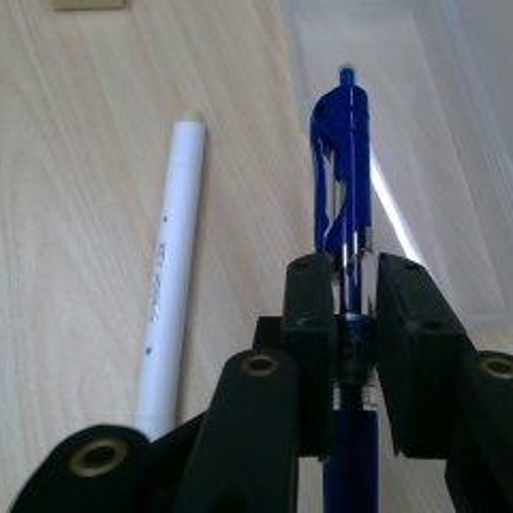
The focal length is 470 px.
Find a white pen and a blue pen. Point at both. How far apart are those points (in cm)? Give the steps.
White pen: at (172, 257), depth ~ 16.1 cm
Blue pen: at (343, 169), depth ~ 10.8 cm
Offset in the image plane ~ 5.9 cm
Depth offset = 16.1 - 10.8 = 5.3 cm
Distance = sqrt(offset in the image plane**2 + depth offset**2) = sqrt(5.9**2 + 5.3**2) = 7.9 cm
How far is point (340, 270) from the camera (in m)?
0.098
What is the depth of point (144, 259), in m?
0.172
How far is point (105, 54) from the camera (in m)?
0.208
